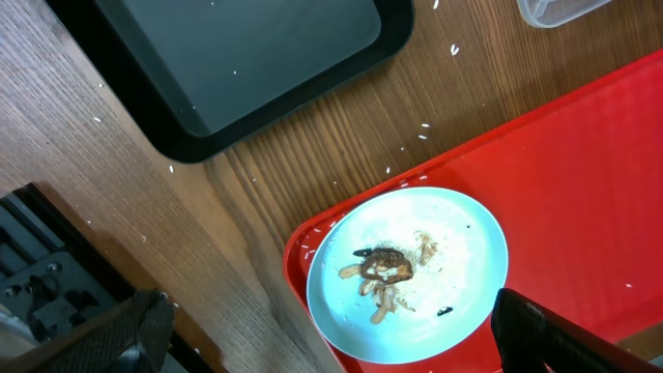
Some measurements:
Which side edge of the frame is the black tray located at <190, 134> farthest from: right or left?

right

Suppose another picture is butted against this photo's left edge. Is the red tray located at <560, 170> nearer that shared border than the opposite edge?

no

